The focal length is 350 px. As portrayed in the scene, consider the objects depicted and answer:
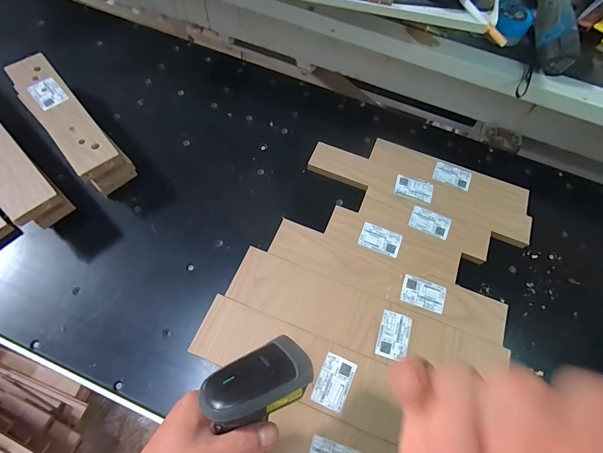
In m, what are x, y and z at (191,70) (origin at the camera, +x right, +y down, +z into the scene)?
(-0.212, -0.302, 0.684)

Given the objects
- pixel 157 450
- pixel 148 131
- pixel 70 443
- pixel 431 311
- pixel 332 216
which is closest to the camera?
pixel 157 450

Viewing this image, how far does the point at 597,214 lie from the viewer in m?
0.588

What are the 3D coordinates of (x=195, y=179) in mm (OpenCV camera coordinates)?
(-174, -77, 581)

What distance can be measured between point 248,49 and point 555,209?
91.8cm

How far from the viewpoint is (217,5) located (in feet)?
3.128

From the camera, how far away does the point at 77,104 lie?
0.544m

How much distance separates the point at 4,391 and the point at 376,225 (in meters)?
1.276

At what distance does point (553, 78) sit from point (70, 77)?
826mm

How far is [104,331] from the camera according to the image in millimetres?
477

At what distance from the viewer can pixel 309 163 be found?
0.584 meters

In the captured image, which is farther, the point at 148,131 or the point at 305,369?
the point at 148,131

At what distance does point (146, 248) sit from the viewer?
0.531m

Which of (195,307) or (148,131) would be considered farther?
(148,131)

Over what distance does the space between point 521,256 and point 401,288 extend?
212 millimetres

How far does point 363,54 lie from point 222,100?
451mm

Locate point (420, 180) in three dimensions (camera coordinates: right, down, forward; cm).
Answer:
(19.7, -7.5, 57.7)

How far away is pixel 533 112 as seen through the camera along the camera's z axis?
85.9cm

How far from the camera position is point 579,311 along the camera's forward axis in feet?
1.684

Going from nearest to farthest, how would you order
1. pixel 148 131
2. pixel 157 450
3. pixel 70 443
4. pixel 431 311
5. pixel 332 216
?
pixel 157 450 < pixel 431 311 < pixel 332 216 < pixel 148 131 < pixel 70 443

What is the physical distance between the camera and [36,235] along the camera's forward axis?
53.1 cm

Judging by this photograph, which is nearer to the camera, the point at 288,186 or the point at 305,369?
the point at 305,369

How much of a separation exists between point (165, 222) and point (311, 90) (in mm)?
364
